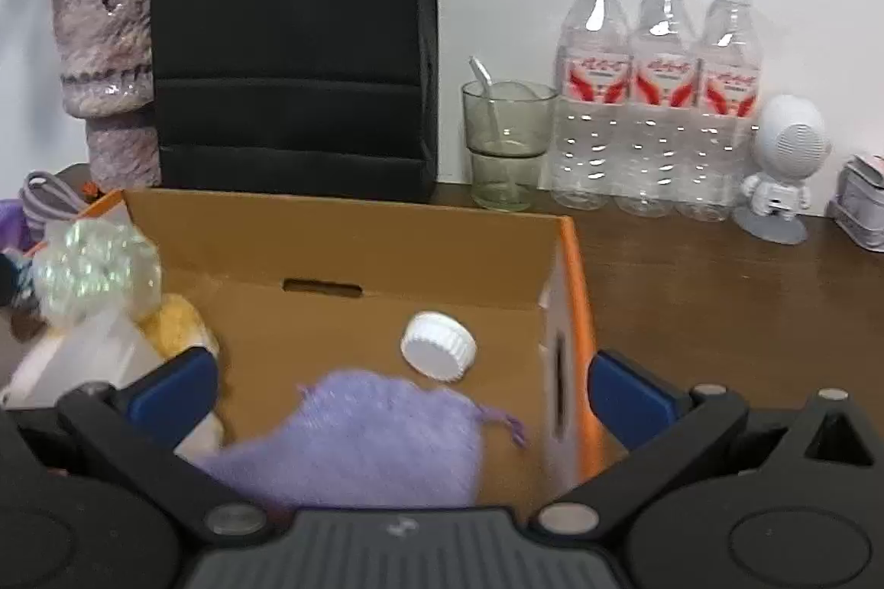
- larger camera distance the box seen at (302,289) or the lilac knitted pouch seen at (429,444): the box
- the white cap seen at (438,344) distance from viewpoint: 30 centimeters
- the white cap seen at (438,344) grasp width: 4 centimeters
